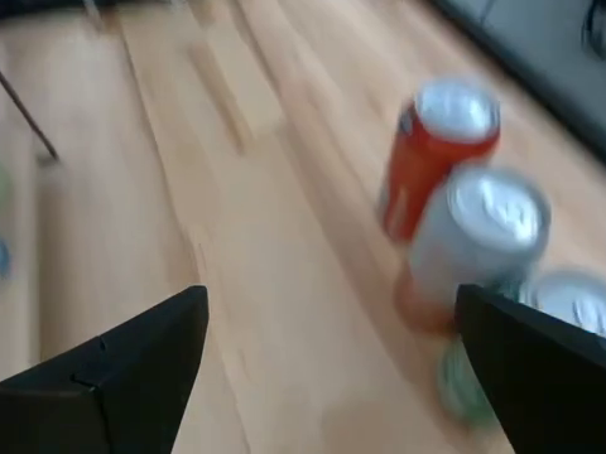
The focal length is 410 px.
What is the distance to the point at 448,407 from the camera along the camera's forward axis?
26.7 cm

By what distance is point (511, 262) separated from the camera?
20.7 cm

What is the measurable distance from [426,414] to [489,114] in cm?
19.7

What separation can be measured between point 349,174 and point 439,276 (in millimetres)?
169

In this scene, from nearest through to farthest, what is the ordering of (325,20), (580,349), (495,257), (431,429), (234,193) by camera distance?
(580,349)
(495,257)
(431,429)
(234,193)
(325,20)

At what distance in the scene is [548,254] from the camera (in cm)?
33.9

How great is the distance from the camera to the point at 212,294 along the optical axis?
0.315 m

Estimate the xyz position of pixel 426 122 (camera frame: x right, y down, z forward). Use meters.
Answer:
(0.075, -0.064, 0.252)

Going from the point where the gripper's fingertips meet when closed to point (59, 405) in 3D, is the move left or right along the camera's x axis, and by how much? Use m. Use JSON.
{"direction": "left", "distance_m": 0.040}

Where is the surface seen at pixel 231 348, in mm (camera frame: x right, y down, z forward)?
(-51, 87, 292)

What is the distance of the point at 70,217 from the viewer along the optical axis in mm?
354

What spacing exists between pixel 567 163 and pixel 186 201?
1.191 ft

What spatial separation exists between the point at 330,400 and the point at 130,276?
18.0 centimetres

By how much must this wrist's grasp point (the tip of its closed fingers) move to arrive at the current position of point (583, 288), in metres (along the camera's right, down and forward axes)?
(0.118, 0.008, 0.076)

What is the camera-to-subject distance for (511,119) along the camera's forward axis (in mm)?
428

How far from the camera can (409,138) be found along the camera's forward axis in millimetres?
263

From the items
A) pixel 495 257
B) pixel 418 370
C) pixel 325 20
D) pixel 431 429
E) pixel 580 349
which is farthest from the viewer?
pixel 325 20

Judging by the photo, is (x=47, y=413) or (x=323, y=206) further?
(x=323, y=206)

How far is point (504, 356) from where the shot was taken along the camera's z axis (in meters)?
0.086

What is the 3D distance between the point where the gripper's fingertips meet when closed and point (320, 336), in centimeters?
19.7

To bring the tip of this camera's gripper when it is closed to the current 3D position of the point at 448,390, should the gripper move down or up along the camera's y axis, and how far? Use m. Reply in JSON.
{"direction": "down", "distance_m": 0.085}

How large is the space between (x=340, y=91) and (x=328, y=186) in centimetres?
13.5

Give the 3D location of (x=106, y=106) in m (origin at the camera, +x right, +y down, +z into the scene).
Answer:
(-0.210, -0.129, 0.435)

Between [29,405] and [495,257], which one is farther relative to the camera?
[495,257]

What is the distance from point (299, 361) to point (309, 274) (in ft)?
0.227

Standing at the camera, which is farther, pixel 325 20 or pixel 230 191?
pixel 325 20

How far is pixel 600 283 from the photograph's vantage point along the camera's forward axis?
186 mm
